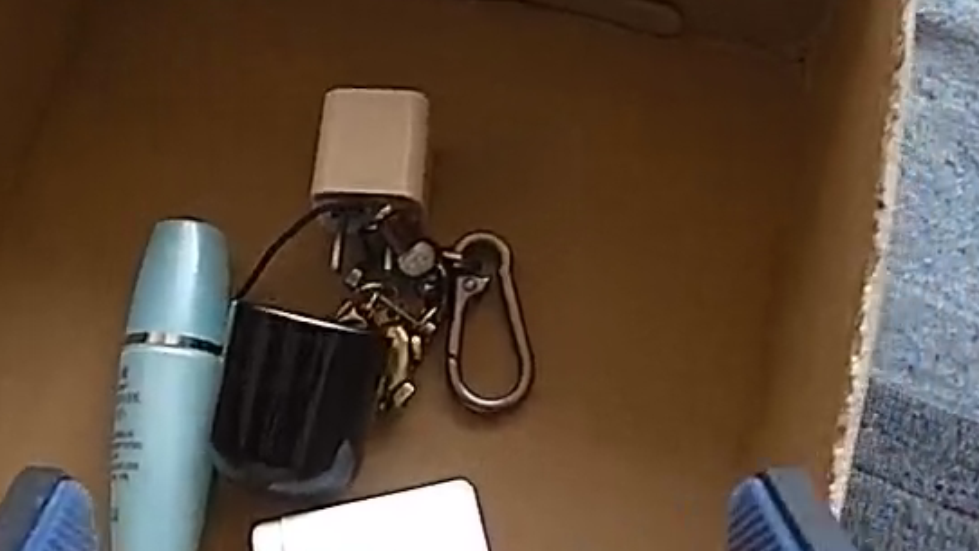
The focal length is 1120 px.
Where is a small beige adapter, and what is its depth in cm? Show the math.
Pixel: (372, 147)
Edge pixels: (316, 144), (427, 148)
Size in the image = √((427 - 316)² + (148 - 144)²) = 111 px
True size ≈ 2.7 cm
Depth = focal length × true size / size in the image = 1120 × 2.7 / 111 = 27.2 cm
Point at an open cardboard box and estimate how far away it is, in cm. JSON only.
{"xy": [875, 98], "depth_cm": 18.2}
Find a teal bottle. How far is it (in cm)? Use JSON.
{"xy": [165, 396], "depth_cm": 25.1}
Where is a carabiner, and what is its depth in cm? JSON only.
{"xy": [465, 367], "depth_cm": 27.1}
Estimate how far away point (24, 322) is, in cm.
28.8
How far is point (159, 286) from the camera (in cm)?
26.4
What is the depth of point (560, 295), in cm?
27.6
